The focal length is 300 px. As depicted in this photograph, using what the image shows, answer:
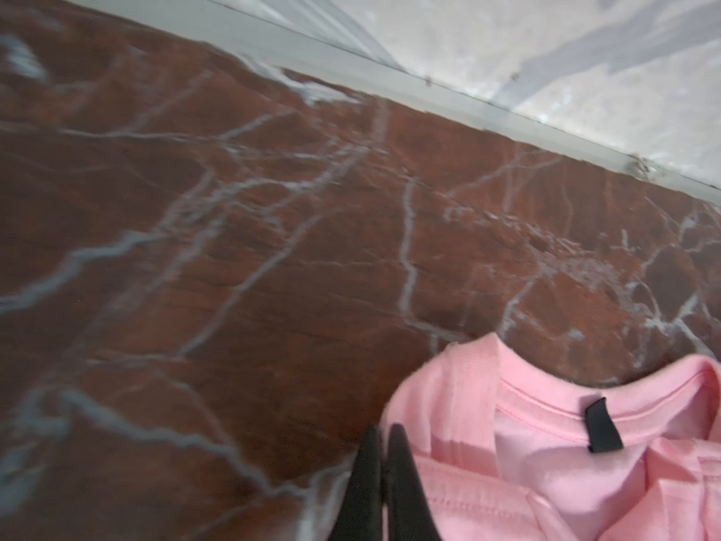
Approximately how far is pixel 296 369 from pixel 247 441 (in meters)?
0.024

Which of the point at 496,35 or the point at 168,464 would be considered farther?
the point at 496,35

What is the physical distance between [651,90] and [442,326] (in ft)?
0.548

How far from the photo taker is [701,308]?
6.53 inches

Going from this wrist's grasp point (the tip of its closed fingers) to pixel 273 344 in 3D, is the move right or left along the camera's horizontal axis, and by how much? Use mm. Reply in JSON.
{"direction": "left", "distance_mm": 36}

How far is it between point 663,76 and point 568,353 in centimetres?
14.0

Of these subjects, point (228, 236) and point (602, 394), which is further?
point (602, 394)

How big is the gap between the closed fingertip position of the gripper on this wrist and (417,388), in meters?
0.022

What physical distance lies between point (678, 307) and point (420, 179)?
17.3 centimetres

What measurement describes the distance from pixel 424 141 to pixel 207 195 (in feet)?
0.284

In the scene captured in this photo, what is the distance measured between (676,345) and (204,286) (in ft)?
0.776

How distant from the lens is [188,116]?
0.106m

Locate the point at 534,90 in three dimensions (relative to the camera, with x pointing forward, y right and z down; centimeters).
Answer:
(15.6, 9.5, -9.2)

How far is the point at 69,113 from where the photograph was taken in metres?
0.098

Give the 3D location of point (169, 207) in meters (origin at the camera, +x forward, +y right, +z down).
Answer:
(0.101, -0.060, -0.019)

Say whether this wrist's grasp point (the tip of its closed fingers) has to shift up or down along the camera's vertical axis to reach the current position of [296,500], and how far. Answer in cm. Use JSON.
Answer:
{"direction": "down", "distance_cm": 1.8}

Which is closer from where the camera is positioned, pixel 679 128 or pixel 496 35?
pixel 496 35

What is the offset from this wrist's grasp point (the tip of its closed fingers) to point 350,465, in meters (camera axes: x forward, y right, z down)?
(0.010, -0.011, 0.011)

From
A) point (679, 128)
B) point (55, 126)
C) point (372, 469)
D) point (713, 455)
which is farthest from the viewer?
point (679, 128)

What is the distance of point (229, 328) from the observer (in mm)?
101

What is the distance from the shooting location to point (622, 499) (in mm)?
126

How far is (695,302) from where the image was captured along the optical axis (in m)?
0.165

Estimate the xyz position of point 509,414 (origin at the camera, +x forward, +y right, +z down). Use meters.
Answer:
(0.120, 0.062, 0.055)

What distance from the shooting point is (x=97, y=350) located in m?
0.092

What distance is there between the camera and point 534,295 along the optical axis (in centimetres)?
13.4

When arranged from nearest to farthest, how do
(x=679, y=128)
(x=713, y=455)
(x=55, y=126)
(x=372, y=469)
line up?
(x=372, y=469) < (x=55, y=126) < (x=713, y=455) < (x=679, y=128)

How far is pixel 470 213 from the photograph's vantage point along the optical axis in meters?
0.131
